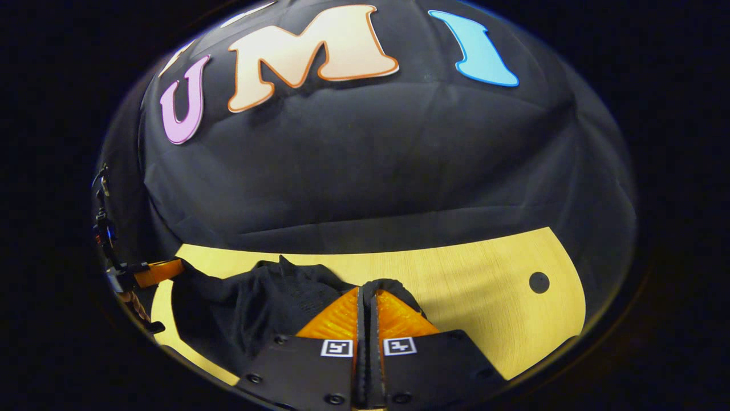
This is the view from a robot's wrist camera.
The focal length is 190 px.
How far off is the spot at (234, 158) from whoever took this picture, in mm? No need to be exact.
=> 355
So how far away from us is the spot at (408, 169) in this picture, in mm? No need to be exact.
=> 371
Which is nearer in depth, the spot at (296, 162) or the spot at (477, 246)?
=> spot at (477, 246)
